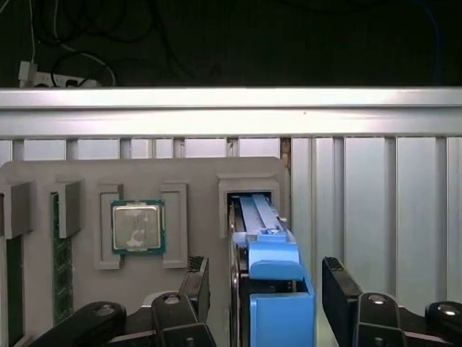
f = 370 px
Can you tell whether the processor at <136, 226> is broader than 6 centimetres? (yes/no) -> no
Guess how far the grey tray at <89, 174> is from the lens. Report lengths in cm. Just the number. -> 26.3
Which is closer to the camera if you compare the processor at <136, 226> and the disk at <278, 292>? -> disk
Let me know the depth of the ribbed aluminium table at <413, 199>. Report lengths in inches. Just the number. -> 11.0
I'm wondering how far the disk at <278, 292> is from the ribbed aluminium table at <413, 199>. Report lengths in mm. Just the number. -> 195
